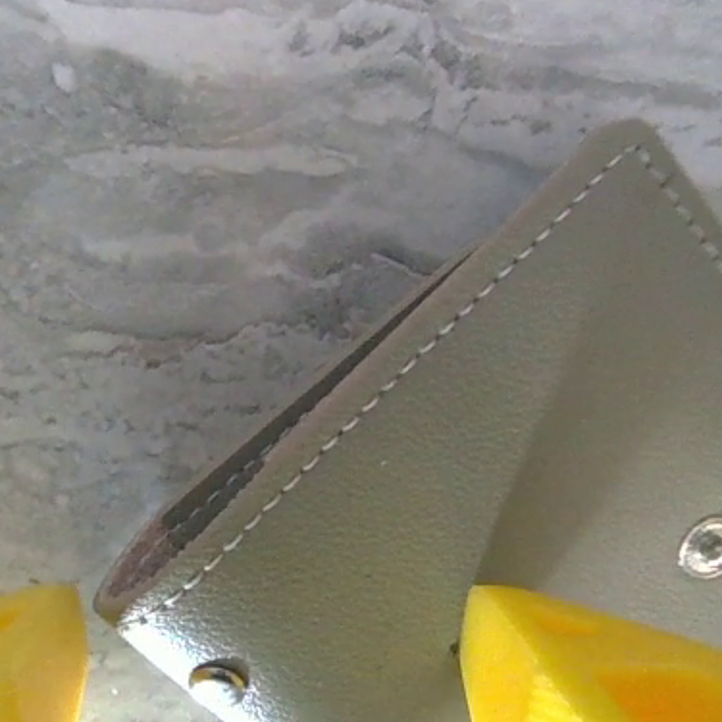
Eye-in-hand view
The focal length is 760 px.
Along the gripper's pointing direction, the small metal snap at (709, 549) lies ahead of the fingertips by 0.9 centimeters.
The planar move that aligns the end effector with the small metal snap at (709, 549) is 5.7 centimeters right and 0.5 centimeters up.
